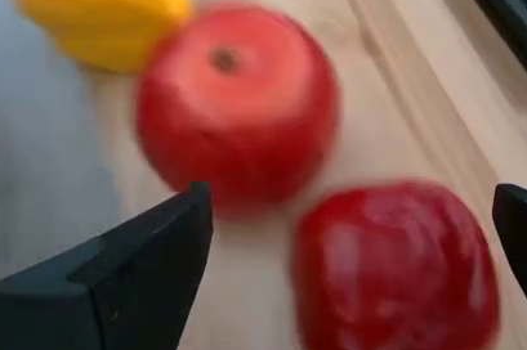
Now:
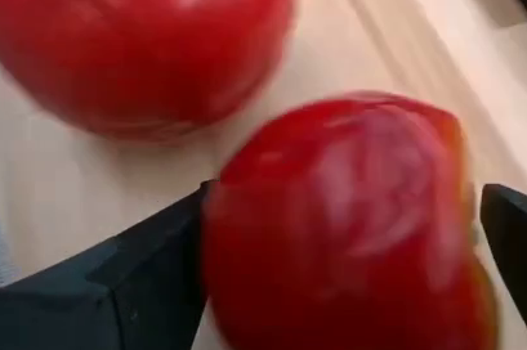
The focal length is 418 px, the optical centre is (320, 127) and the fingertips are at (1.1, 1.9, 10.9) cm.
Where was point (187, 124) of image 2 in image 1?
[267, 203]
